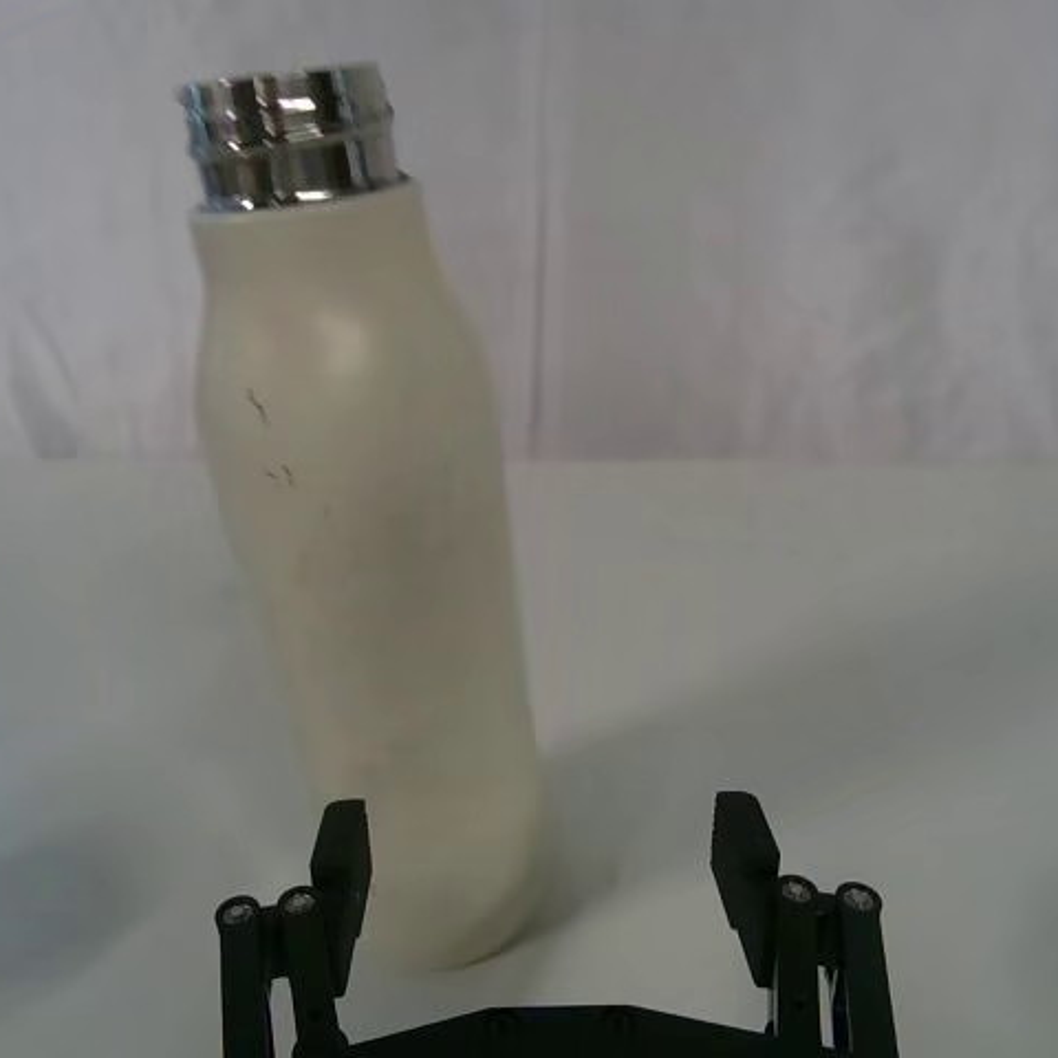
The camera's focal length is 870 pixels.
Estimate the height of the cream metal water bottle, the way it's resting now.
around 221 mm
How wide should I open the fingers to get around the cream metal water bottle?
around 61 mm
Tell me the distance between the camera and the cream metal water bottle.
around 166 mm
